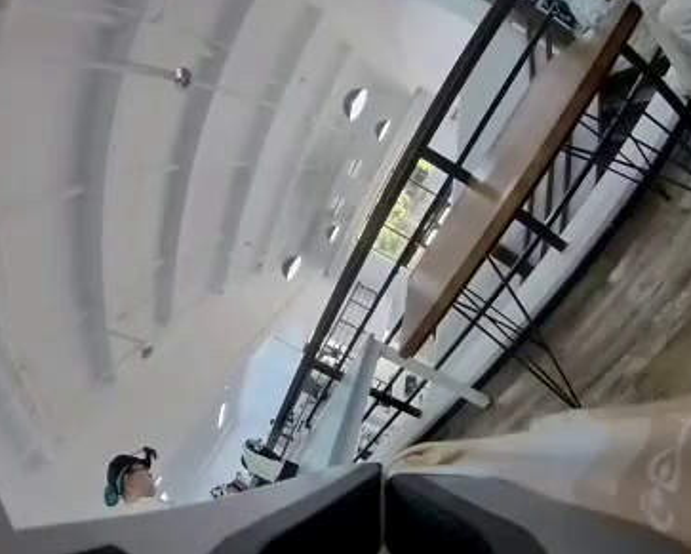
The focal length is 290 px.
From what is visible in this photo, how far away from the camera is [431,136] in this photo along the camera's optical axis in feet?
3.462

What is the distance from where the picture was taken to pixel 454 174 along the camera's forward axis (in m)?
1.115

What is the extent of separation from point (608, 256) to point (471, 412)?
1.084 m

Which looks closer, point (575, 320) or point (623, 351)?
point (623, 351)

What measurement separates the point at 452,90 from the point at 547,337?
1131 mm

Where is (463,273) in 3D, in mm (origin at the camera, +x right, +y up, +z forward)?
(286, 15, 668)

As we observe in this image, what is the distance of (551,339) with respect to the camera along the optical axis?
1.089m

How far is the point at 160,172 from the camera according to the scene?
3.251m

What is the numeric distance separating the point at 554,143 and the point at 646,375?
0.760 metres

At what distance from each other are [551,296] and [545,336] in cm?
19.3

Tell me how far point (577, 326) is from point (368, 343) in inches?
37.22

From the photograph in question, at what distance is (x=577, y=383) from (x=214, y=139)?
459.5cm

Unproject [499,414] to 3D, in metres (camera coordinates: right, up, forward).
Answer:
(0.755, -0.661, 1.181)

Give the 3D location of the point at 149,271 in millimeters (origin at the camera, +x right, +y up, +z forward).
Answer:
(-2741, 153, 3724)

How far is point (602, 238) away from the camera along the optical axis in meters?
1.016

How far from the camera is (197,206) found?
13.482 feet

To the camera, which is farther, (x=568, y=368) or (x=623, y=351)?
(x=568, y=368)

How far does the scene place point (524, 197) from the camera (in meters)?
0.576

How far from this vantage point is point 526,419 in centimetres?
98.8

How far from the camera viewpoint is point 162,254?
12.768ft
